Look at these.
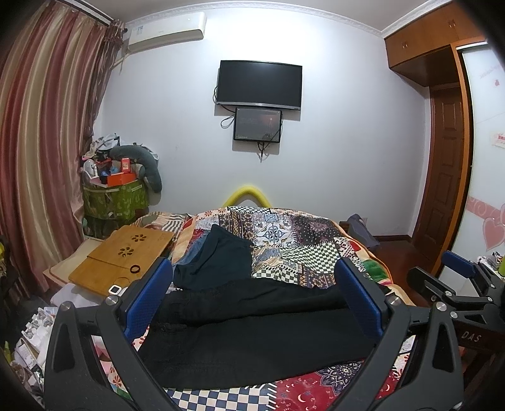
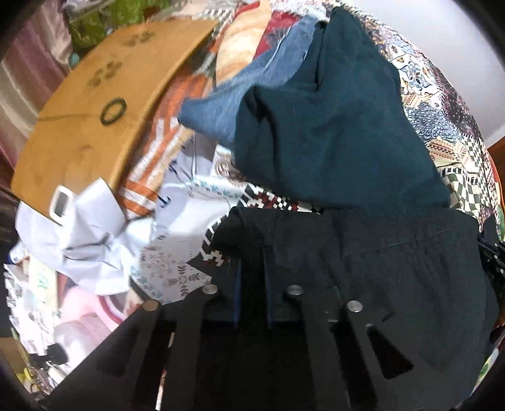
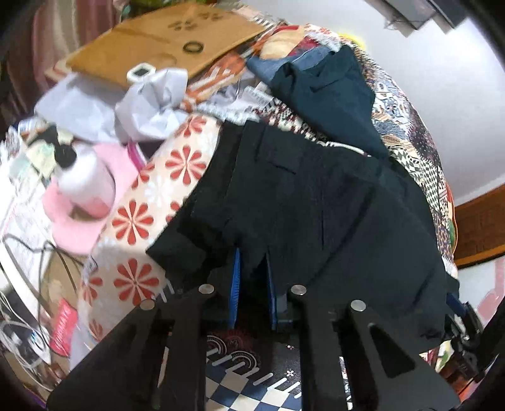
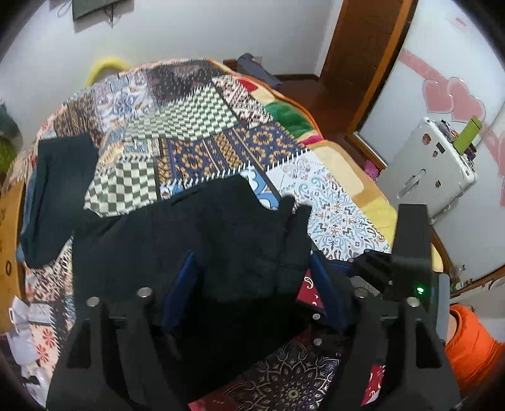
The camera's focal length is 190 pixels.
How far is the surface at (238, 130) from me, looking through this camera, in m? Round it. 0.4 metres.
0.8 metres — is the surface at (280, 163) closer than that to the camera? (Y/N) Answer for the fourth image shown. Y.
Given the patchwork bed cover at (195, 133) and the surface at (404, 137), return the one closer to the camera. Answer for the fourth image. The patchwork bed cover at (195, 133).
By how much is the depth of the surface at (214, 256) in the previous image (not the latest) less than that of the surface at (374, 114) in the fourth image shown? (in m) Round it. 0.9 metres.
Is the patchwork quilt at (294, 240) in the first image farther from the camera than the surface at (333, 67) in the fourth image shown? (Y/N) N.
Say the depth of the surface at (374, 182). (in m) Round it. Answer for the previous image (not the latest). 0.2 metres.
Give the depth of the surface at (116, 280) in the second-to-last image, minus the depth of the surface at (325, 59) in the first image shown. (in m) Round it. -1.3 metres.
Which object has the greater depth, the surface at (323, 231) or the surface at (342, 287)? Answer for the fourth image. The surface at (323, 231).
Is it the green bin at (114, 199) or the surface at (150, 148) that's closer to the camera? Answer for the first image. The green bin at (114, 199).
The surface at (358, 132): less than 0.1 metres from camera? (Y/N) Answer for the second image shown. N.
